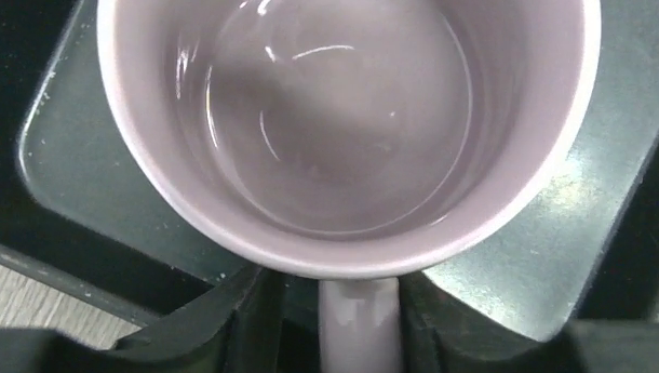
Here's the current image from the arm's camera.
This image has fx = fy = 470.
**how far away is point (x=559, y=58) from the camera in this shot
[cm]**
Point (x=559, y=58) sits about 8.7 centimeters away.

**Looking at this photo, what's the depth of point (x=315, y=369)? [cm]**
The depth is 15.5 centimeters.

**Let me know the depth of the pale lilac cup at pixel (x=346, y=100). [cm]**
Estimated at 16.3 centimeters.

